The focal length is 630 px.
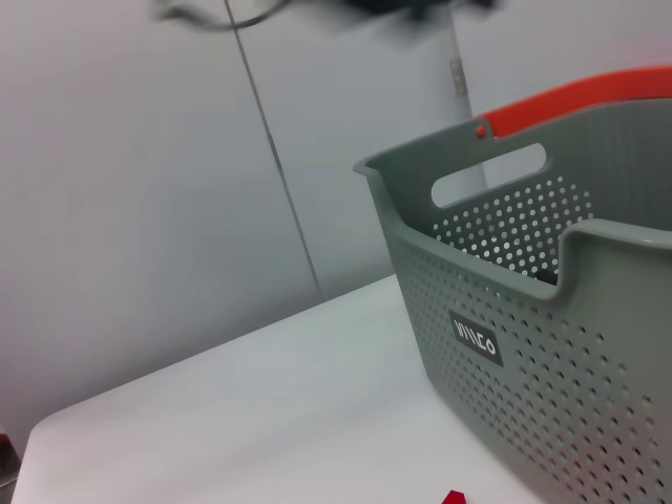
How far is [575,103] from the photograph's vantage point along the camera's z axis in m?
0.544

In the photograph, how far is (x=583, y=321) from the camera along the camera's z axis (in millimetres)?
260

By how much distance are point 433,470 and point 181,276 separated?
0.434m

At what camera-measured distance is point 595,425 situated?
0.935 ft

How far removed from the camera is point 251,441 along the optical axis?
1.746 feet

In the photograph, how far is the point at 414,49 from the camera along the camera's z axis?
0.764m

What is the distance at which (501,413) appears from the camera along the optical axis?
0.376m

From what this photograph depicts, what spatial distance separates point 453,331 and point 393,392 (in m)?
0.155

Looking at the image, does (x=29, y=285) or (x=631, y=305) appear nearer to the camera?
(x=631, y=305)

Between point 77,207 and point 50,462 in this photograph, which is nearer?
point 50,462

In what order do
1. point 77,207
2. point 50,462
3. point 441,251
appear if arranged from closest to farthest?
point 441,251
point 50,462
point 77,207

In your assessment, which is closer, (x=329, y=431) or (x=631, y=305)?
(x=631, y=305)

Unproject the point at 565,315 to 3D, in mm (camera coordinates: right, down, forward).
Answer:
(94, 25, 269)

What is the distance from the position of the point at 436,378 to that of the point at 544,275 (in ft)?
0.483

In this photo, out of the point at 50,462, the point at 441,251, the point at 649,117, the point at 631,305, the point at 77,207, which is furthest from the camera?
the point at 77,207

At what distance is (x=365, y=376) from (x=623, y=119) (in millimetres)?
309

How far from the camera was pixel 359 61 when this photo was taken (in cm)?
75.1

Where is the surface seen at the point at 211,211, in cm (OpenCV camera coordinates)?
(-15.4, -5.2, 75.2)

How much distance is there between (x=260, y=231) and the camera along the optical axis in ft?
2.544

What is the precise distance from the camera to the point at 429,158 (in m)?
0.520

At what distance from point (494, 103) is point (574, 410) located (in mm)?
505

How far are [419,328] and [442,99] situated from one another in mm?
402

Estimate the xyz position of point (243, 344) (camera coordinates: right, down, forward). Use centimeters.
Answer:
(-11.3, 10.2, 72.8)
